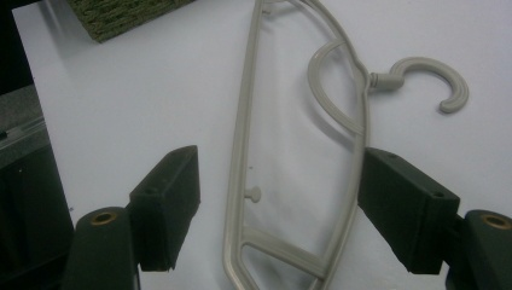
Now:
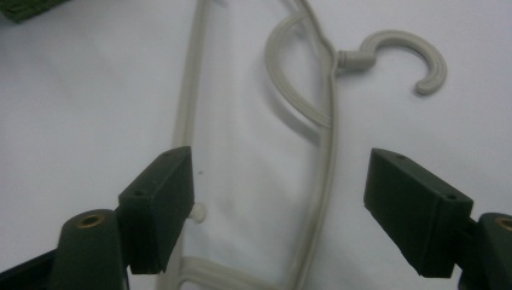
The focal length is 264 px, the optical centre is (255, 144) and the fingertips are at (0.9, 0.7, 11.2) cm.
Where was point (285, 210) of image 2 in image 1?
[322, 202]
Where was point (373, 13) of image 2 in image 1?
[402, 42]
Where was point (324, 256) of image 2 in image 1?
[356, 240]
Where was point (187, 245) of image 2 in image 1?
[246, 218]
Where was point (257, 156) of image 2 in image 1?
[299, 157]
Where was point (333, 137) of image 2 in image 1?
[366, 144]
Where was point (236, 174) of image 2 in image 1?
[280, 170]
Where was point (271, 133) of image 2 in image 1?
[311, 139]
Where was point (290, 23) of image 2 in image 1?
[328, 49]
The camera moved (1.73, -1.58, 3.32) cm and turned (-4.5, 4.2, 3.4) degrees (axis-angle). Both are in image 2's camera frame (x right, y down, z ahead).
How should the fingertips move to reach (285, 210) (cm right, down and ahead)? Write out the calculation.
Same point in image 1: (322, 202)
Lens distortion: small
Corrected for the turn = (322, 202) rotated by (4.5, -4.2, -3.4) degrees = (304, 176)
Parallax in y = 176 - 210 = -34 px
Pixels from centre = 176 - 144 = 32 px
Depth = (focal length * move down - pixels from centre * move ahead) / parallax = (264 * (-1.58) - 32 * 3.32) / (-34) = (-417.12 - 106.24) / (-34) = -523.36 / (-34) = 15.4 cm
Right of the camera = (x - centre x) * depth / focal length = (285 - 255) * 15.4 / 264 = 1.8 cm
Down from the camera = (y - centre y) * depth / focal length = (210 - 144) * 15.4 / 264 = 3.9 cm
From the fingertips = (right, down, depth) - fingertips = (1.8, 3.9, 15.4) - (0.9, 0.7, 11.2) = (0.9, 3.2, 4.2) cm
Between the fingers? no
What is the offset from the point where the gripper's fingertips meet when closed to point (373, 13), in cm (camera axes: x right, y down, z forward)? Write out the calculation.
Same point in image 1: (402, 42)
Lens distortion: small
Corrected for the turn = (402, 42) rotated by (4.5, -4.2, -3.4) degrees = (375, 14)
Parallax in x = 375 - 373 = 2 px, too small to triangulate
Depth by eye ≈ 23.5 cm
Right of the camera ≈ 10.6 cm
Down from the camera ≈ -11.8 cm
From the fingertips = (right, down, depth) - fingertips = (10.6, -11.8, 23.5) - (0.9, 0.7, 11.2) = (9.7, -12.5, 12.3) cm
Between the fingers? no
